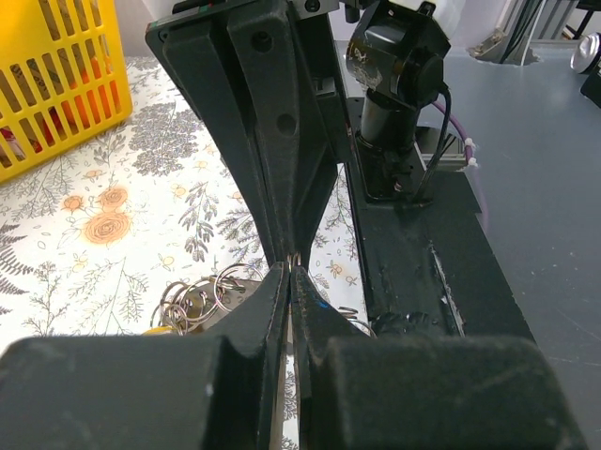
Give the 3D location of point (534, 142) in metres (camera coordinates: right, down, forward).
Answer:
(0.299, -0.107, 0.450)

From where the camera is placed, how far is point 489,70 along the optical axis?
577mm

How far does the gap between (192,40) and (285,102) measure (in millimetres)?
42

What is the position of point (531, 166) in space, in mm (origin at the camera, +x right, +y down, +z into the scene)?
(273, -71, 419)

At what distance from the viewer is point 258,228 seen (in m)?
0.170

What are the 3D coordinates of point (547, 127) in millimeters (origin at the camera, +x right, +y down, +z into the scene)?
(330, -130, 472)

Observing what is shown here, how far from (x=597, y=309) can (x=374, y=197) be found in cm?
20.7

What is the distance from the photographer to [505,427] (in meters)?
0.029

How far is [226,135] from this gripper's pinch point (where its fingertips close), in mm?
65

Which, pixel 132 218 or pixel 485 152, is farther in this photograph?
pixel 485 152

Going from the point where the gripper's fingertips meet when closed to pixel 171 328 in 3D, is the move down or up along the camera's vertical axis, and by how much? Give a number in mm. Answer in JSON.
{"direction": "down", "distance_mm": 57}

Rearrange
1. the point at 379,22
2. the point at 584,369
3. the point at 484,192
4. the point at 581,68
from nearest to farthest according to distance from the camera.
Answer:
the point at 584,369 < the point at 379,22 < the point at 484,192 < the point at 581,68

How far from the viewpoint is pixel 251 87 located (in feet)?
0.477

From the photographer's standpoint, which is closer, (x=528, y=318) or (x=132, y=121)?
(x=528, y=318)

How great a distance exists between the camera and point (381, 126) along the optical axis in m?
0.394

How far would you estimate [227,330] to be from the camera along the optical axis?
0.082 meters

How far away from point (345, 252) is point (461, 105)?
1.050 ft

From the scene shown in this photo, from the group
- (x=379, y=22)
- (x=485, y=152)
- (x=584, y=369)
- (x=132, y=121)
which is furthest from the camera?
(x=132, y=121)

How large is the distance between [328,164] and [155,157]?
283mm

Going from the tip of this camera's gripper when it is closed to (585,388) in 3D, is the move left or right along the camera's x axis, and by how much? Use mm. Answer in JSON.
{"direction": "right", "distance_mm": 26}

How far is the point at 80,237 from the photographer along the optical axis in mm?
338

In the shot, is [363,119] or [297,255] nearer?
[297,255]

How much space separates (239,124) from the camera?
0.512 ft

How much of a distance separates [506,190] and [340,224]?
190mm

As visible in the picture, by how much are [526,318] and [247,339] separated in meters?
0.294

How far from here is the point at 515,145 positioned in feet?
1.461

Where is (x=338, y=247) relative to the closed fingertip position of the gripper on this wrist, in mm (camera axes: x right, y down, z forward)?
(42, 0, 185)
